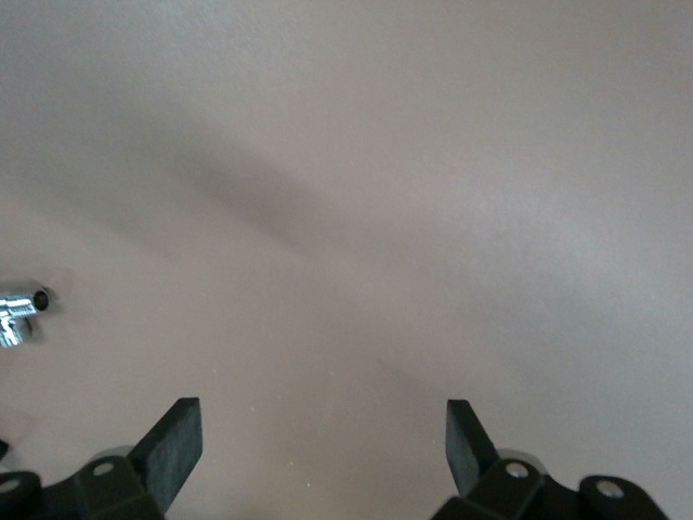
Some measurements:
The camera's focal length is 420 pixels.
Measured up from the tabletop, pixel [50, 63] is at 0.000 m.
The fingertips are 0.138 m off the tabletop.
